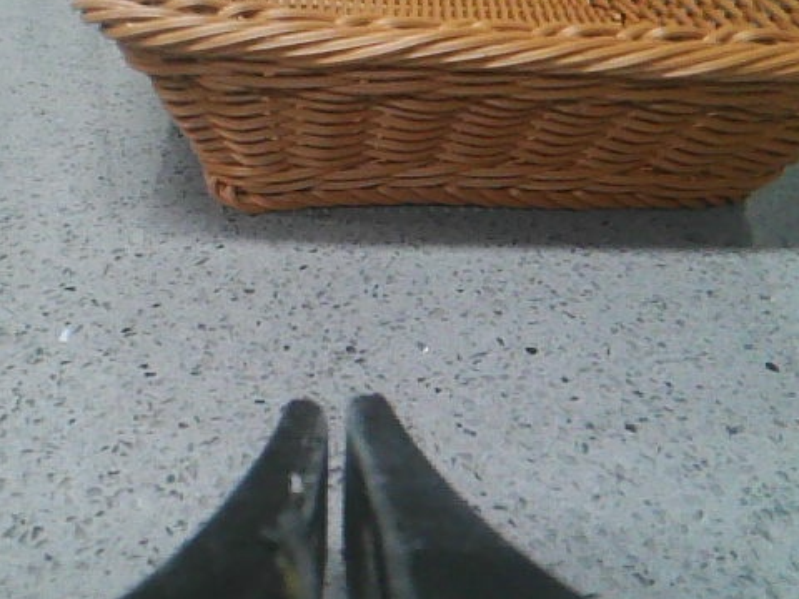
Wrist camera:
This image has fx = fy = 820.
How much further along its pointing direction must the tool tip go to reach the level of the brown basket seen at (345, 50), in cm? Around 9.5 centimeters forward.
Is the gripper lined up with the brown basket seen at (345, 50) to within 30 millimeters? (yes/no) no
